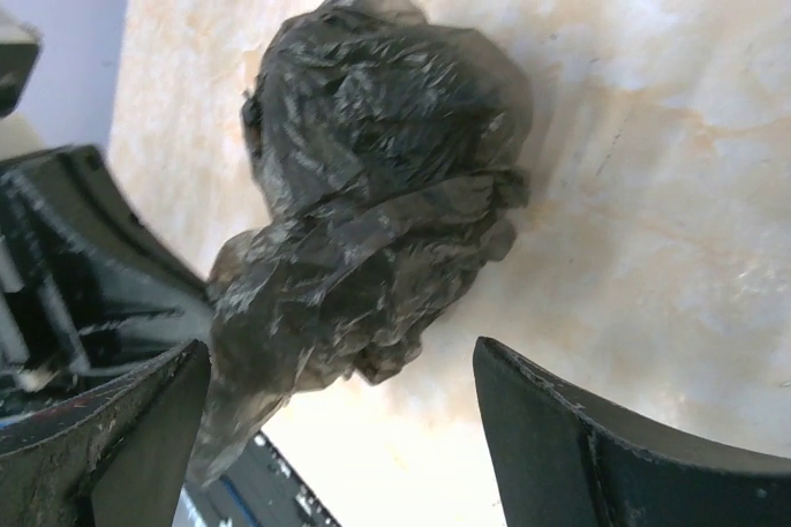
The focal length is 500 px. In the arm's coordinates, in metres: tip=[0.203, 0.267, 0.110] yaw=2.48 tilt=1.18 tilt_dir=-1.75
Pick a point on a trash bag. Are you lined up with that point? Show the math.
Trash bag: at (385, 110)
Where the gripper would land, going straight down: (513, 342)
Gap right in the picture ≈ 0.009 m (measured in the arm's xy plane; from this camera angle, the point appears left of the landing spot)
Gap up in the picture ≈ 0.074 m
Picture right, in the arm's axes = (cos(yaw), sin(yaw)) = (cos(2.48), sin(2.48)) = (-0.789, 0.614)
Picture up, in the arm's axes = (-sin(yaw), cos(yaw)) = (-0.614, -0.789)
Move = gap right × picture right + gap up × picture up = 0.009 × (-0.789, 0.614) + 0.074 × (-0.614, -0.789) = (-0.053, -0.053) m
Goal = tip + move = (0.203, 0.267) + (-0.053, -0.053) = (0.150, 0.214) m
Length of the move = √((-0.053)² + (-0.053)²) = 0.075 m
Lined up (within 0.02 m)? 0.075 ≥ 0.02, so no
